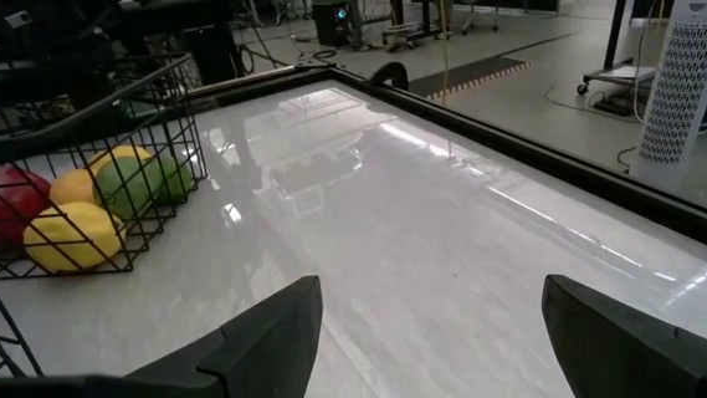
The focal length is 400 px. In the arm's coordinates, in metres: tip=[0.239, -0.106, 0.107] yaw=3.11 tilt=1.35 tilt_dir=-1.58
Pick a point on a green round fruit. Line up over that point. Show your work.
Green round fruit: at (126, 190)
Going straight down, the gripper lands: below the image
Error right in the image: about -0.247 m
Error up in the image: about 0.216 m
Image right, in the arm's axes = (cos(yaw), sin(yaw)) = (cos(3.11), sin(3.11)) = (-1.000, 0.032)
Image up, in the arm's axes = (-sin(yaw), cos(yaw)) = (-0.032, -1.000)
Move = error right * image right + error up * image up = -0.247 * (-1.000, 0.032) + 0.216 * (-0.032, -1.000) = (0.240, -0.224) m
Goal = tip + move = (0.239, -0.106) + (0.240, -0.224) = (0.479, -0.330) m
Length of the move = sqrt(0.240^2 + (-0.224)^2) = 0.328 m
Lined up before the move (within 0.02 m)? 0.328 >= 0.02, so no
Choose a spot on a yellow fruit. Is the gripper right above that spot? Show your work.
Yellow fruit: at (90, 218)
Going straight down, the gripper lands: below the image
Error right in the image: about -0.259 m
Error up in the image: about 0.182 m
Image right, in the arm's axes = (cos(yaw), sin(yaw)) = (cos(3.11), sin(3.11)) = (-1.000, 0.032)
Image up, in the arm's axes = (-sin(yaw), cos(yaw)) = (-0.032, -1.000)
Move = error right * image right + error up * image up = -0.259 * (-1.000, 0.032) + 0.182 * (-0.032, -1.000) = (0.253, -0.190) m
Goal = tip + move = (0.239, -0.106) + (0.253, -0.190) = (0.492, -0.296) m
Length of the move = sqrt(0.253^2 + (-0.190)^2) = 0.316 m
Lined up (within 0.02 m)? 0.316 >= 0.02, so no
